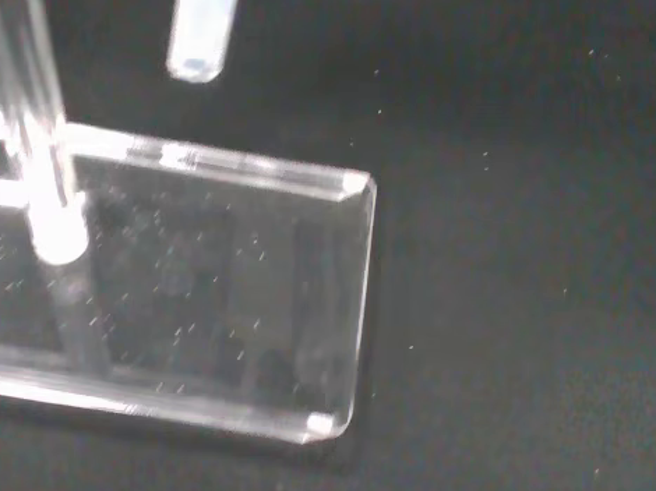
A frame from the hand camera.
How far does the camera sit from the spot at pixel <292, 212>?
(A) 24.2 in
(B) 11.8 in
B
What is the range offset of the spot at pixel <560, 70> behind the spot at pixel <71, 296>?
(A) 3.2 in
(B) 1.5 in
A
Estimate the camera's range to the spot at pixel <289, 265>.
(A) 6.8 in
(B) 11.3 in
B
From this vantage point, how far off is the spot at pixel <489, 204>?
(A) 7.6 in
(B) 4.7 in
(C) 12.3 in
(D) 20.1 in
C
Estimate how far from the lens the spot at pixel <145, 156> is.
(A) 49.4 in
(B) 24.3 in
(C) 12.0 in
C
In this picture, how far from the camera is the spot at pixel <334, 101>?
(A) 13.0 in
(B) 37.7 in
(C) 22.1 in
A
